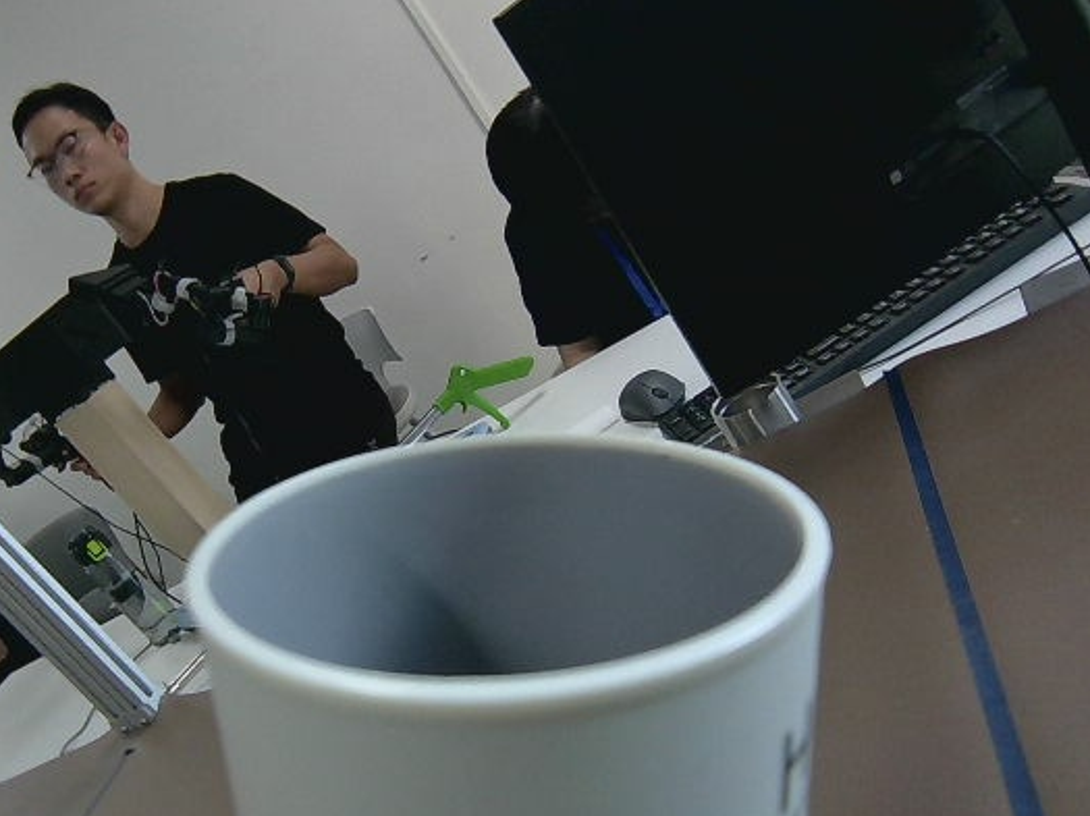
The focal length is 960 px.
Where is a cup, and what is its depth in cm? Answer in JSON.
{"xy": [549, 783], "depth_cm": 8.9}
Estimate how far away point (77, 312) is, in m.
1.538
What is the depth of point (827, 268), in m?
0.689
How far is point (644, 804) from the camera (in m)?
0.091
